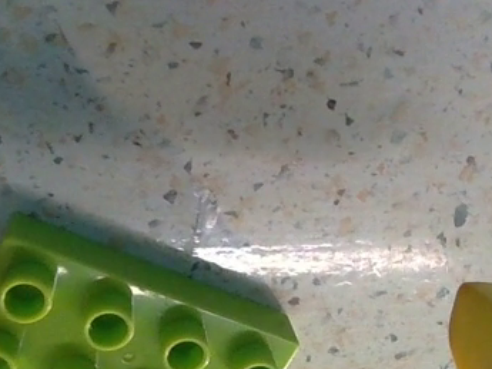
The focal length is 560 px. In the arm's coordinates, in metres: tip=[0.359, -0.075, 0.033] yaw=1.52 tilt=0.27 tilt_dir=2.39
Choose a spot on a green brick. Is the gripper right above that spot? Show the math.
Green brick: at (130, 344)
Going straight down, the gripper lands at: (197, 245)
Offset right in the picture: about -0.015 m
Offset up in the picture: about -0.014 m
Picture right, in the arm's axes = (cos(yaw), sin(yaw)) = (cos(1.52), sin(1.52)) = (0.051, 0.999)
Picture up, in the arm's axes = (-sin(yaw), cos(yaw)) = (-0.999, 0.051)
Move = offset right * picture right + offset up * picture up = -0.015 * (0.051, 0.999) + (-0.014) * (-0.999, 0.051) = (0.013, -0.016) m
Goal = tip + move = (0.359, -0.075) + (0.013, -0.016) = (0.372, -0.091) m
Distance to move = sqrt(0.013^2 + (-0.016)^2) = 0.021 m
Lined up (within 0.02 m)? 0.021 >= 0.02, so no
